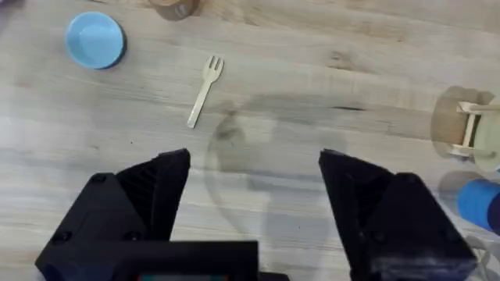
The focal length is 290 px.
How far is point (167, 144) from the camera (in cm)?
43.3
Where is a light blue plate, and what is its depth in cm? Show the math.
Pixel: (94, 35)
Edges: (66, 40), (123, 40)
Size in pixels = 123 - 66 = 57 px
Actual size: about 8.0 cm
Distance from the camera = focal length * actual size / size in pixels = 290 * 8.0 / 57 = 40.7 cm
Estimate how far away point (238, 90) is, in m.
0.433
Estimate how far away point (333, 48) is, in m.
0.437
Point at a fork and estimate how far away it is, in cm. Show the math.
Pixel: (214, 65)
Edges: (193, 127), (217, 57)
Size in pixels = sqrt((217 - 193)^2 + (127 - 57)^2) = 74 px
Actual size: about 11.1 cm
Distance from the camera = focal length * actual size / size in pixels = 290 * 11.1 / 74 = 43.5 cm
